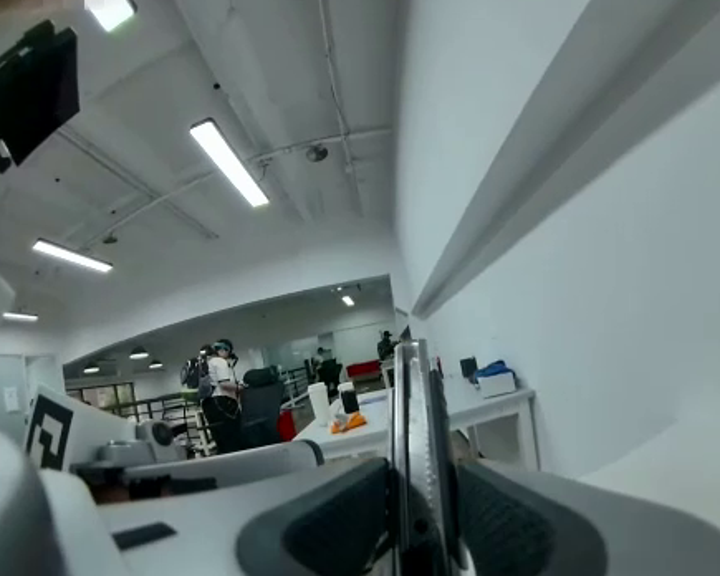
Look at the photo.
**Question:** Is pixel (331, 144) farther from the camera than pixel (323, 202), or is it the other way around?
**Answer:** Pixel (323, 202), by depth.

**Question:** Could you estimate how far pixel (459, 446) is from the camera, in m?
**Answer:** It's about 1.85 metres away.

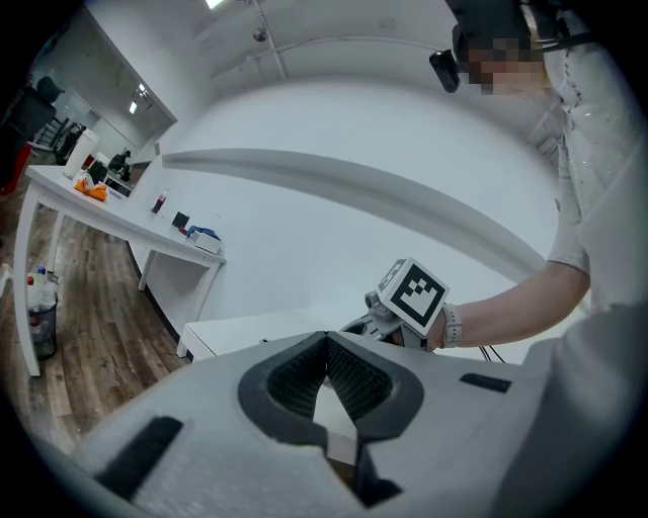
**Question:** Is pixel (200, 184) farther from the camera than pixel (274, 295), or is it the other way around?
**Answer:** Pixel (200, 184), by depth.

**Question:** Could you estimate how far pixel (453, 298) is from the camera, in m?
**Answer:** It's about 0.62 metres away.

